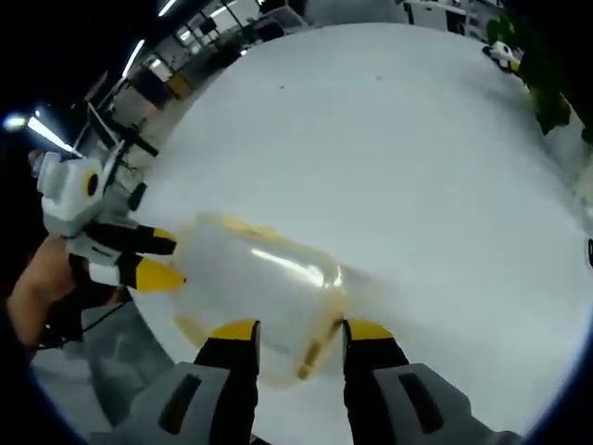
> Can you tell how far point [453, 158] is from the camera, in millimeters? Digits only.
173
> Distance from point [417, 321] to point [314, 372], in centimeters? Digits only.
11.3
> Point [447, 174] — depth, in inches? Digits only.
6.8
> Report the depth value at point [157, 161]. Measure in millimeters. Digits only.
524
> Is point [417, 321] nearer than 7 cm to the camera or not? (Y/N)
N
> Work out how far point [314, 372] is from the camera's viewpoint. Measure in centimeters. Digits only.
16.1
